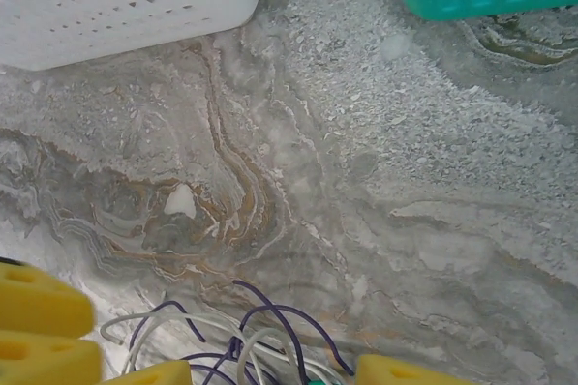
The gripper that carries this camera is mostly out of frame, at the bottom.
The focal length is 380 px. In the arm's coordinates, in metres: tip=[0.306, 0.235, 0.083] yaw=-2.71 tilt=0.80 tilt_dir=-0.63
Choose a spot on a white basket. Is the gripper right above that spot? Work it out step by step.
White basket: at (28, 34)
Spot straight below the gripper: (348, 354)
Gap right in the image ≈ -0.143 m
Gap up in the image ≈ 0.165 m
Image right, in the arm's axes = (cos(yaw), sin(yaw)) = (cos(-2.71), sin(-2.71)) = (-0.908, -0.418)
Image up, in the arm's axes = (-sin(yaw), cos(yaw)) = (0.418, -0.908)
Move = gap right × image right + gap up × image up = -0.143 × (-0.908, -0.418) + 0.165 × (0.418, -0.908) = (0.199, -0.090) m
Goal = tip + move = (0.306, 0.235) + (0.199, -0.090) = (0.505, 0.145) m
Length of the move = √(0.199² + (-0.090)²) = 0.218 m
Lined up (within 0.02 m)? 0.218 ≥ 0.02, so no
